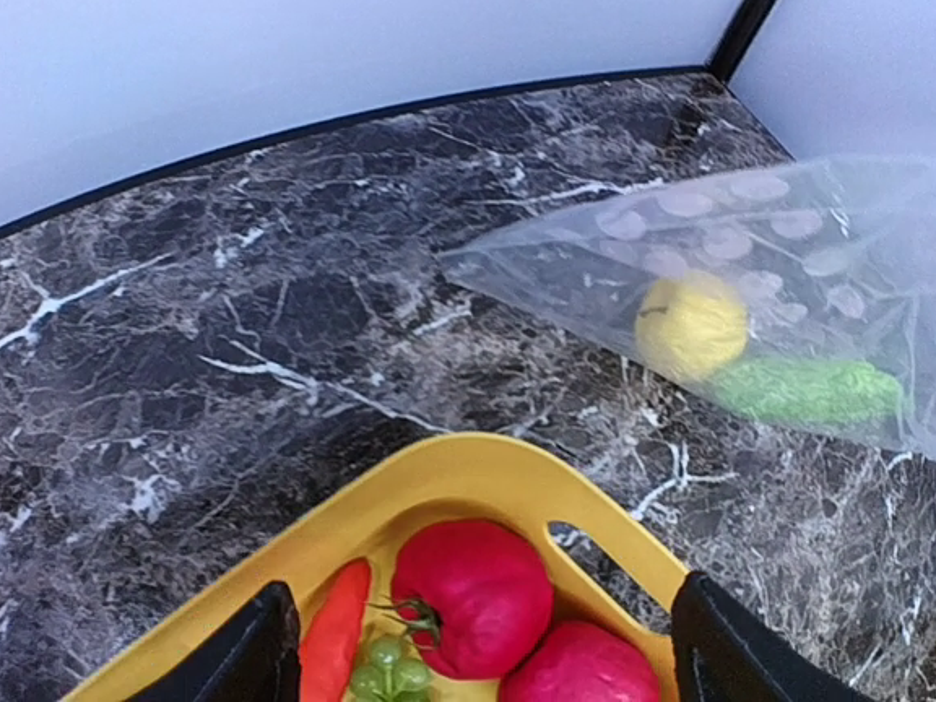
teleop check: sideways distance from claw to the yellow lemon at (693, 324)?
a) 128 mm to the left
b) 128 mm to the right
b
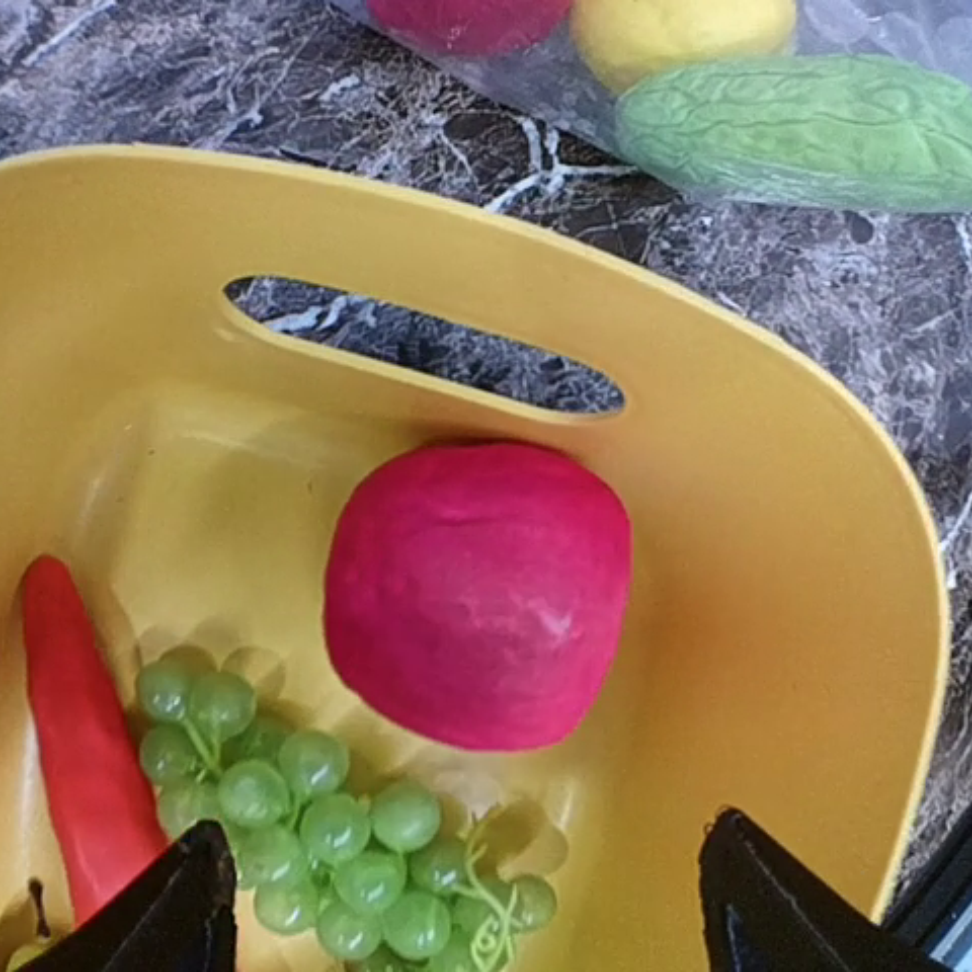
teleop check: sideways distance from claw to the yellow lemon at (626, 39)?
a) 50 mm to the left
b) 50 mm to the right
b
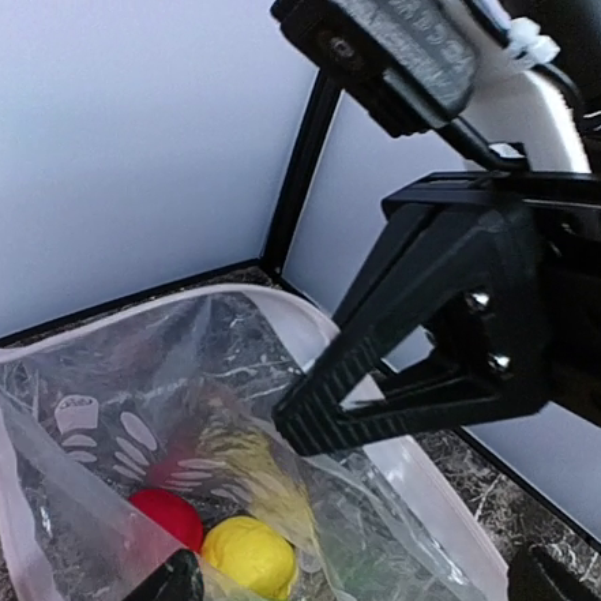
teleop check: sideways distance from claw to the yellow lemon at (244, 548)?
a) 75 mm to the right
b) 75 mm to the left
b
